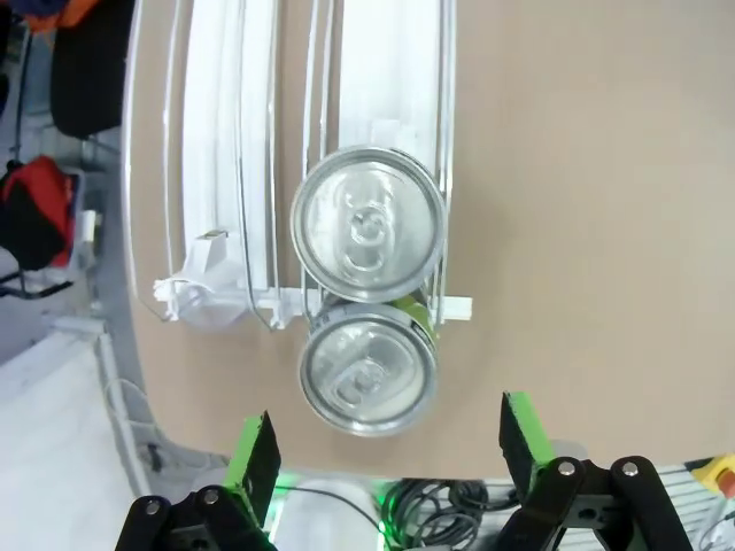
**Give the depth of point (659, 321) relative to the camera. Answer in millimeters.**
It's about 292 mm away.

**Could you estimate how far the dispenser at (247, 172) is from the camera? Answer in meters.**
Approximately 0.282 m.

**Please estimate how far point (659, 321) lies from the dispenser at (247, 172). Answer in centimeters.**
~35.0 cm

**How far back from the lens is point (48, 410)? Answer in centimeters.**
The camera is 108.1 cm from point (48, 410).

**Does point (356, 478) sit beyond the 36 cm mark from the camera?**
yep

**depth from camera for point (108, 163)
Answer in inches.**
I'd estimate 47.9 in.

